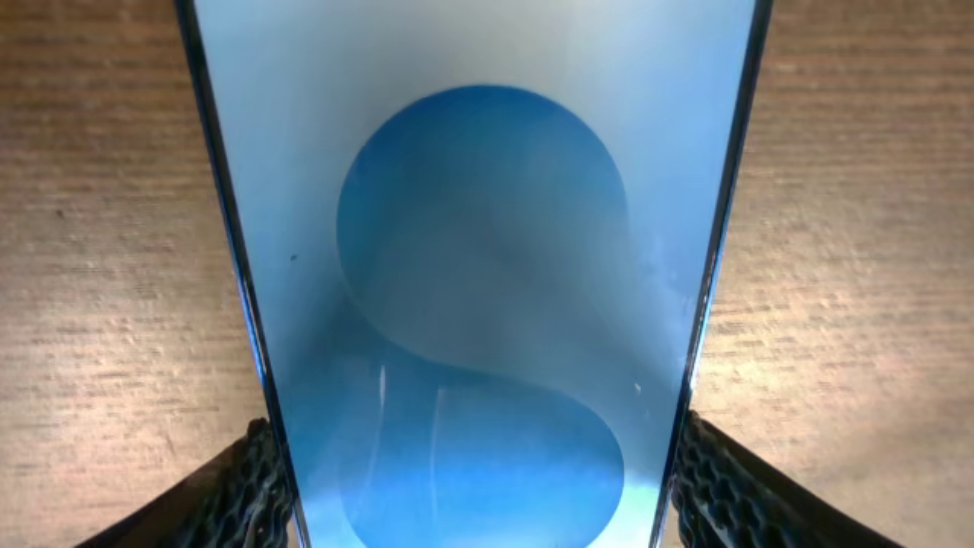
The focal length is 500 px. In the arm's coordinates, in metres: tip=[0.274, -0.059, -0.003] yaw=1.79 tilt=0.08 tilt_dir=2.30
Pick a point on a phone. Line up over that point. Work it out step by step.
Phone: at (484, 274)
Where the gripper would land: (483, 449)
Error right in the picture ≈ -0.001 m
Error up in the picture ≈ 0.038 m
Picture right, in the arm's axes = (cos(yaw), sin(yaw)) = (cos(1.79), sin(1.79)) = (-0.217, 0.976)
Picture up, in the arm's axes = (-sin(yaw), cos(yaw)) = (-0.976, -0.217)
Move = error right · picture right + error up · picture up = -0.001 · (-0.217, 0.976) + 0.038 · (-0.976, -0.217) = (-0.037, -0.009) m
Target = tip + move = (0.274, -0.059) + (-0.037, -0.009) = (0.237, -0.068) m
Length of the move = √((-0.037)² + (-0.009)²) = 0.038 m
Lined up before the move (within 0.02 m)? 0.038 ≥ 0.02, so no
